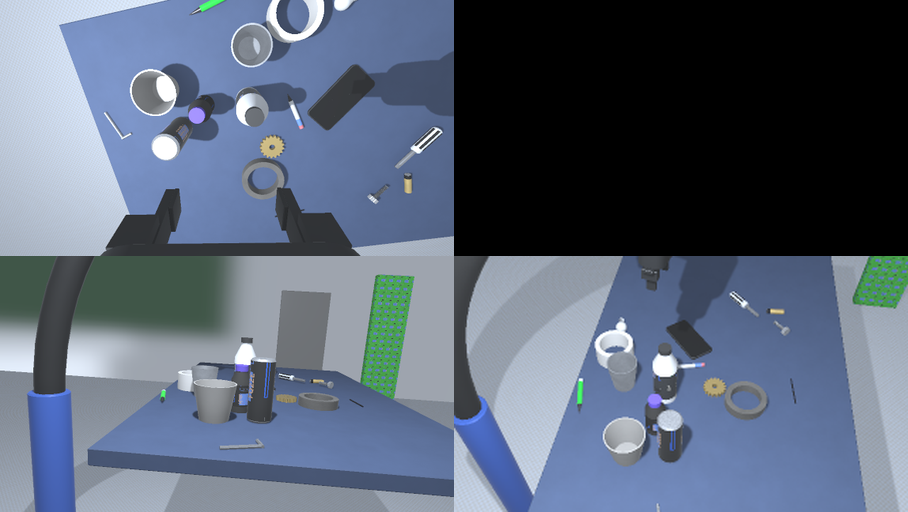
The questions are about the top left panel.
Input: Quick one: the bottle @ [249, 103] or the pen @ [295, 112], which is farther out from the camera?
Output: The pen is deeper.
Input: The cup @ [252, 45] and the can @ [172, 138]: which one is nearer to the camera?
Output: It's the can.
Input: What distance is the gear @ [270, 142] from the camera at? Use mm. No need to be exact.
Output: 512 millimetres, roughly.
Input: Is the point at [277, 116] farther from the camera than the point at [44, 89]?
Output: no
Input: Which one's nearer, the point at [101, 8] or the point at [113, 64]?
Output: It's the point at [113, 64].
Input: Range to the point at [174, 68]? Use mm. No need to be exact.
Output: Around 481 millimetres.
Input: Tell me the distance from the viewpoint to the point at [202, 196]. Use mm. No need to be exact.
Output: I'd estimate 575 millimetres.
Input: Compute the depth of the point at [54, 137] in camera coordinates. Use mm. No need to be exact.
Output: 1499 millimetres from the camera.
